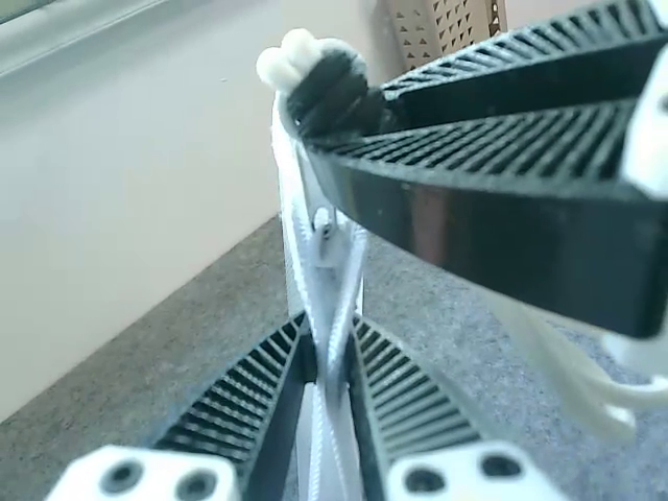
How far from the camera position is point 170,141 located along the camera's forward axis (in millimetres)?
454

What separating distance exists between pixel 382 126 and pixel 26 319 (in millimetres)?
432

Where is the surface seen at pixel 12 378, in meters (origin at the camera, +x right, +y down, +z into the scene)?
(-0.289, 0.114, 0.424)

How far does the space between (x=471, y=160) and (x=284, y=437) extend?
0.222ft

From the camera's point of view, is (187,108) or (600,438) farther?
(187,108)

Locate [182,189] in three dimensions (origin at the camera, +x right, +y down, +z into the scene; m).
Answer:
(-0.152, -0.063, 0.477)

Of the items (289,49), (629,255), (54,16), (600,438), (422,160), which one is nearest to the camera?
(629,255)

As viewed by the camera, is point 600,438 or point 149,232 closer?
point 600,438

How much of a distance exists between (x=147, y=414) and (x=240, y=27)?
1.183 feet

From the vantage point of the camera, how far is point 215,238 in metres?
0.518

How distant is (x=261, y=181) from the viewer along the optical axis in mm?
534

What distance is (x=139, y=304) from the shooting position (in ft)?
1.583

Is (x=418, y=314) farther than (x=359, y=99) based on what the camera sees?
Yes

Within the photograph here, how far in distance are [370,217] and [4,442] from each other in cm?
44.6

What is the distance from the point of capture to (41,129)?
1.249ft

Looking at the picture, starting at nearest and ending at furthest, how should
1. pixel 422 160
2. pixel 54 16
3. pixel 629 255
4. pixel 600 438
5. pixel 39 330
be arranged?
pixel 629 255 < pixel 422 160 < pixel 600 438 < pixel 54 16 < pixel 39 330

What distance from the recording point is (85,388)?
411mm

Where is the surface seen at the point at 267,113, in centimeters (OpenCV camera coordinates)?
(-7.1, -15.0, 51.3)

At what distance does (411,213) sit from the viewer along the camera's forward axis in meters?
0.076

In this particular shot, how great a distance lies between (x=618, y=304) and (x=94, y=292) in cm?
47.4

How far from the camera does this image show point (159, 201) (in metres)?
0.466

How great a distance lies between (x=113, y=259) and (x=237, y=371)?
39.7 centimetres

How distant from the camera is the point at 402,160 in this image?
0.083m
